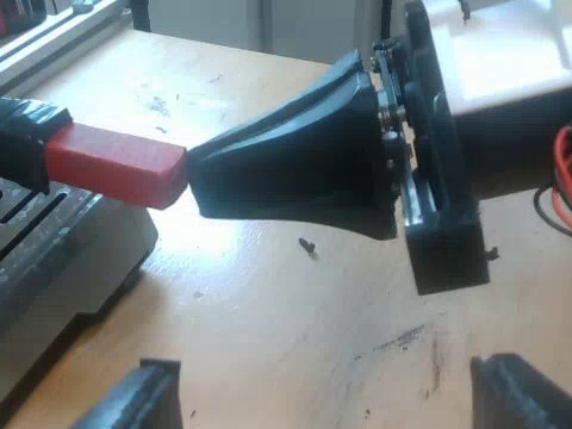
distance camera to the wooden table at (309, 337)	39.2 cm
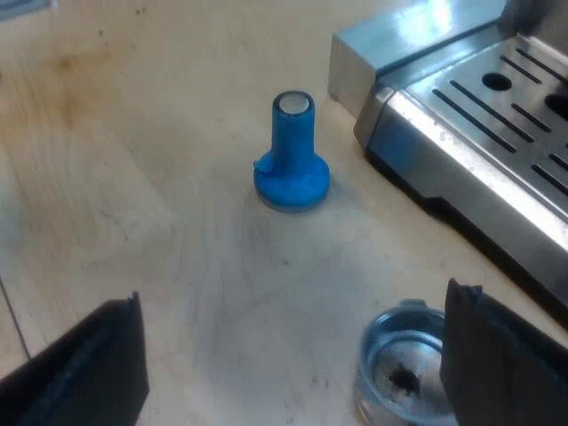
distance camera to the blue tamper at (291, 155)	33.2 cm
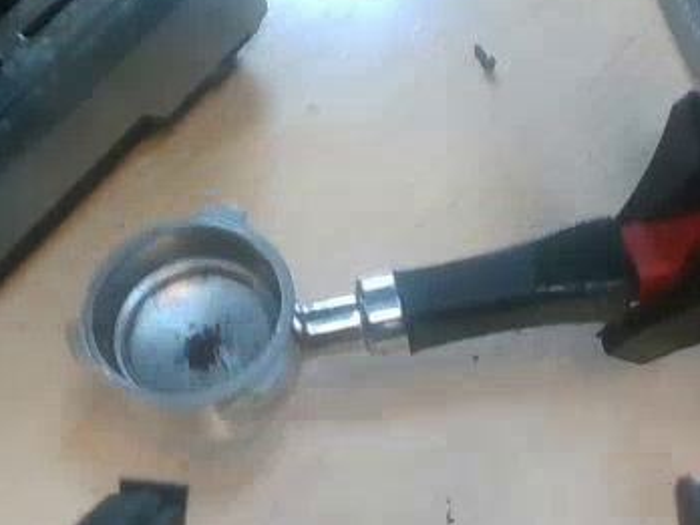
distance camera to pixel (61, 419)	39.6 cm
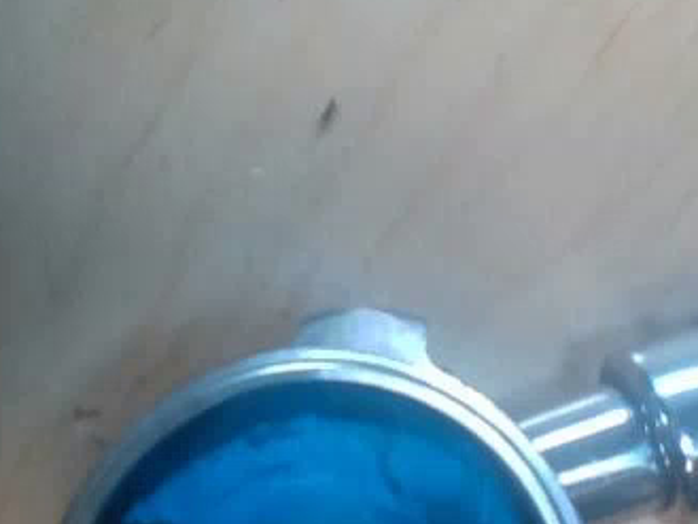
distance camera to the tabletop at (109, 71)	15.5 cm
